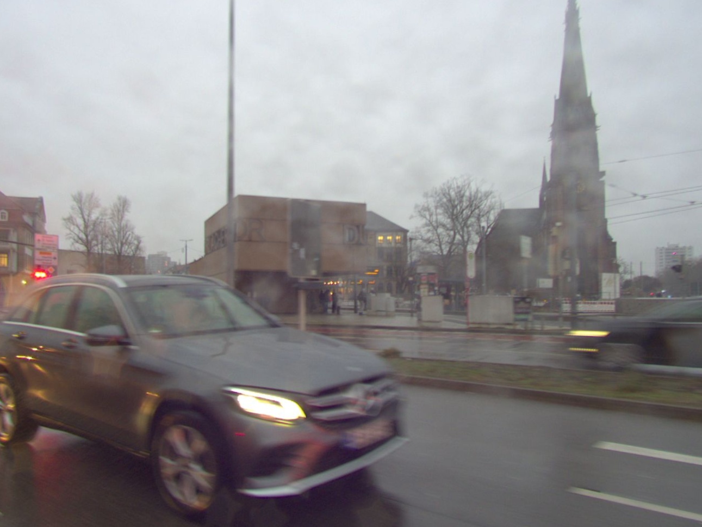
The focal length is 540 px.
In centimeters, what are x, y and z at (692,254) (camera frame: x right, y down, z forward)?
(1708, -42, 2906)

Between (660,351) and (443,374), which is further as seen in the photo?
(660,351)

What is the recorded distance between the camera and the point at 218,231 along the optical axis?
3979 cm

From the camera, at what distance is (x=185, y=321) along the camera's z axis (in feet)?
17.5

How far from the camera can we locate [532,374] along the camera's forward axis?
30.4 ft

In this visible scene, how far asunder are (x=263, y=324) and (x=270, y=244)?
30124mm

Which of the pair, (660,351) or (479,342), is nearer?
(660,351)

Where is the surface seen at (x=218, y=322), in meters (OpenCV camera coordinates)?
(-1.32, 0.57, 5.27)

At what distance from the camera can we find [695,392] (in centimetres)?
756

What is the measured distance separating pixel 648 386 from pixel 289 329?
214 inches

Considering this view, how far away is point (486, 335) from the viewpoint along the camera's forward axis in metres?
22.1

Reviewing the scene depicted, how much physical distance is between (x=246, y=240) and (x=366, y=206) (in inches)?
350

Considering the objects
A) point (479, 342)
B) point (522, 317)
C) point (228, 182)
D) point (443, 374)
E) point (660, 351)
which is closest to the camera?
point (443, 374)

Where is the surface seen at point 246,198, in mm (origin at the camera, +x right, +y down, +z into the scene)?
(-6746, -4020, 34349)

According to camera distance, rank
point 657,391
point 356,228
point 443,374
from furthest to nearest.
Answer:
point 356,228, point 443,374, point 657,391

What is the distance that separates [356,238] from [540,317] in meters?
17.8

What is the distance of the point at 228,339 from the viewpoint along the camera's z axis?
395 centimetres

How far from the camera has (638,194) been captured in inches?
954

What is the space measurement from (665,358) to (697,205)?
22.4 m

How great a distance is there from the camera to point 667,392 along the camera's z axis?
24.3 ft

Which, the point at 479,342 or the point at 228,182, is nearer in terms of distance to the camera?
the point at 228,182

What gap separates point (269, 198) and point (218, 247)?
7.29m

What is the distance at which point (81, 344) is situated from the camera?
13.4 feet
